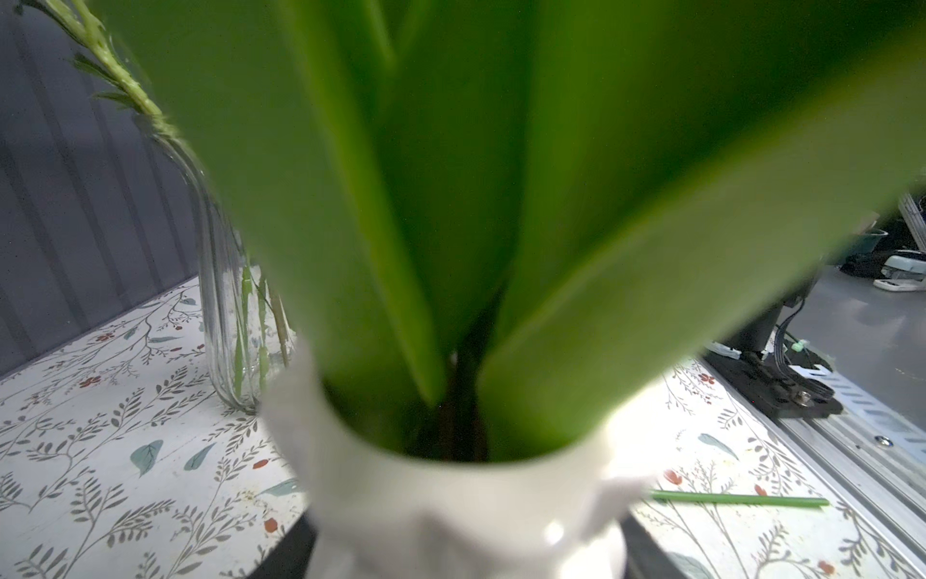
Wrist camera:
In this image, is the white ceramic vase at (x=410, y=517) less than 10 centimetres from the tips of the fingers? Yes.
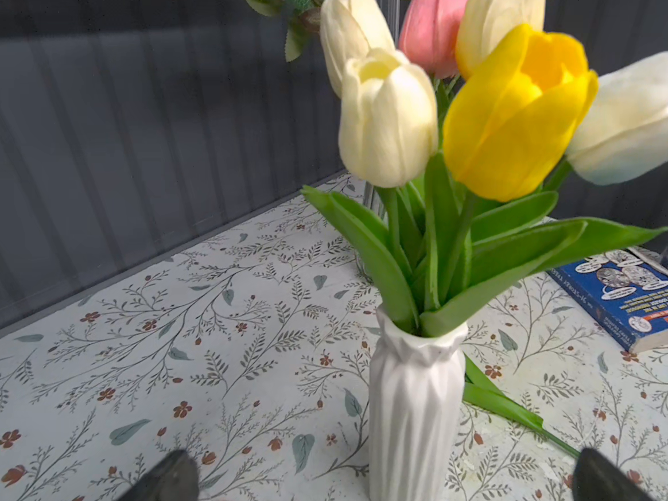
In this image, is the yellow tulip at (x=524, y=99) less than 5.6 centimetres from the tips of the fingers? No.
